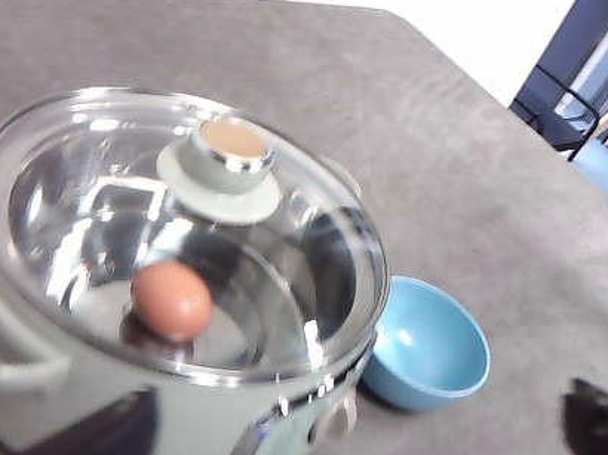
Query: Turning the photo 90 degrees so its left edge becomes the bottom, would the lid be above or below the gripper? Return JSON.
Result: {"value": "below"}
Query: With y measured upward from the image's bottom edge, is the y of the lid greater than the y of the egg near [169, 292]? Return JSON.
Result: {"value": "yes"}
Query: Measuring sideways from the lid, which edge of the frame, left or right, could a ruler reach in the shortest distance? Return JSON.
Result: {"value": "left"}
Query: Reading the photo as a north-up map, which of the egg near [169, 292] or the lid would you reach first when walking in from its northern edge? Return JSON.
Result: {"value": "the lid"}
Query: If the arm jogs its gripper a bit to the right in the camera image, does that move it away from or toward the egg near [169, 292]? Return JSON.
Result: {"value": "away from"}
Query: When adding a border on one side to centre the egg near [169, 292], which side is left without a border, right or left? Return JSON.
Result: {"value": "right"}
